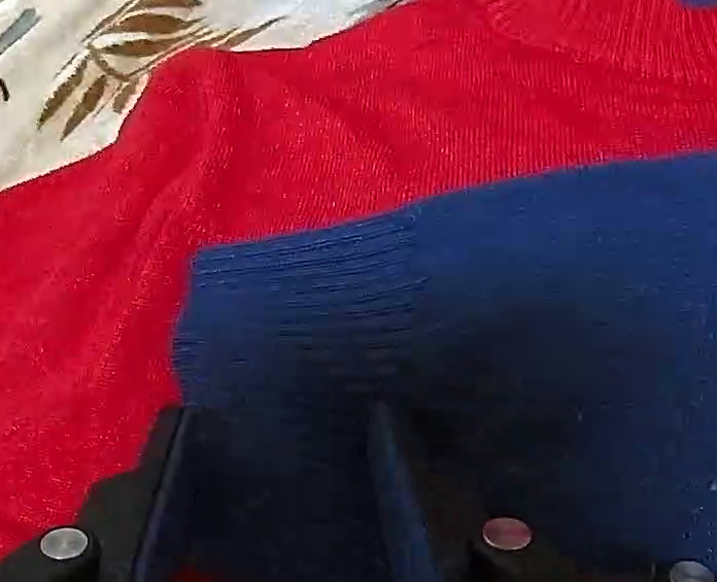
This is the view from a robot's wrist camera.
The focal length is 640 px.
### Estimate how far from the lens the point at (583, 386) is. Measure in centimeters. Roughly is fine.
The point at (583, 386) has a depth from the camera of 10 centimeters.

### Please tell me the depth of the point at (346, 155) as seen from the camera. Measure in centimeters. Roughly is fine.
The camera is separated from the point at (346, 155) by 16 centimeters.

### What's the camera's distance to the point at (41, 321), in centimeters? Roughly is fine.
Along the camera's viewing axis, the point at (41, 321) is 16 centimeters out.

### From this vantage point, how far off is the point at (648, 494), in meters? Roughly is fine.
The depth of the point at (648, 494) is 0.09 meters.

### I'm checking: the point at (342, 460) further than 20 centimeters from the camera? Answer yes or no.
No.

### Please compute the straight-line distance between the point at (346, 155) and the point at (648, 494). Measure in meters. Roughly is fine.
Between the point at (346, 155) and the point at (648, 494), the distance is 0.11 meters.

